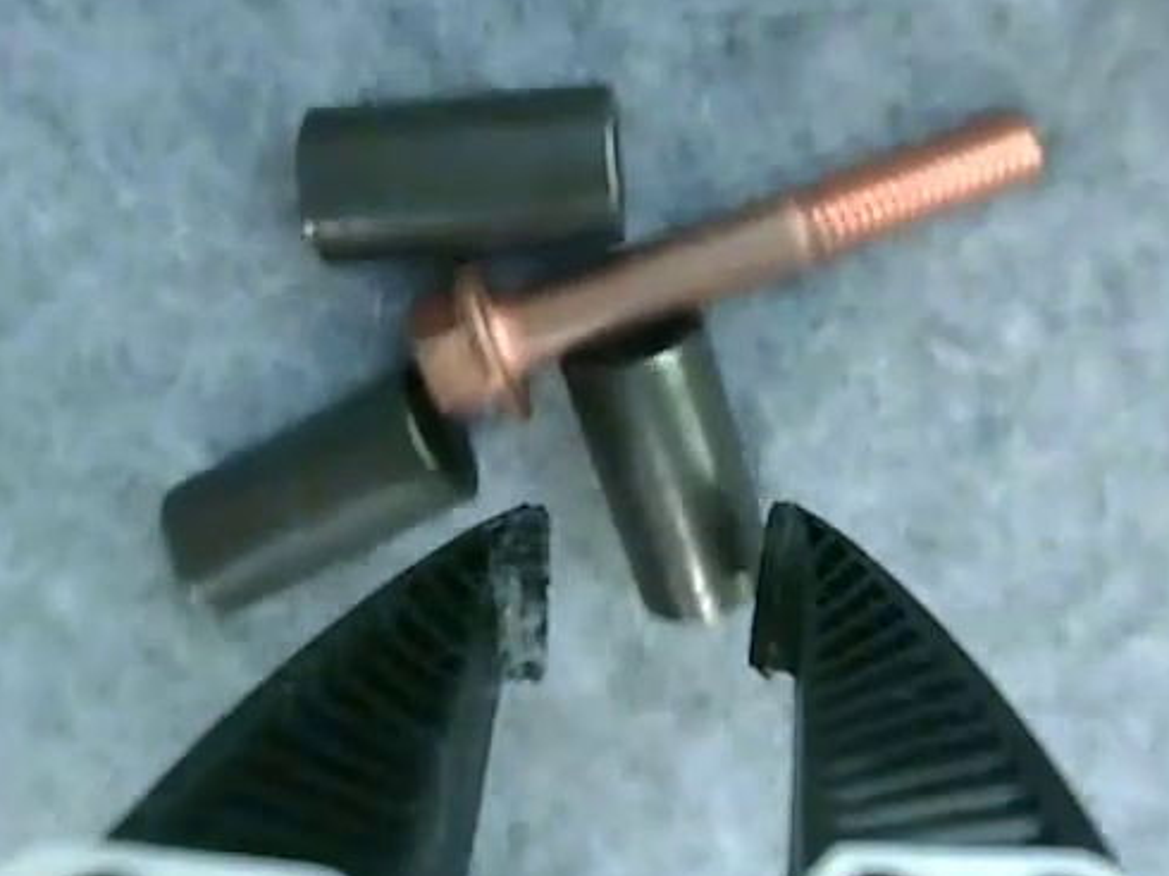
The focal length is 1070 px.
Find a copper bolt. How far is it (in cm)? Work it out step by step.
Pixel: (480, 342)
Edge pixels: (419, 364), (980, 199)
Size in pixels = √((980 − 419)² + (364 − 199)²) = 585 px
Actual size ≈ 6.7 cm
Distance = focal length × actual size / size in pixels = 1070 × 6.7 / 585 = 12.3 cm
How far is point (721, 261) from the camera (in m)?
0.123
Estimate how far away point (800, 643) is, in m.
0.101
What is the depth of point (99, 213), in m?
0.129
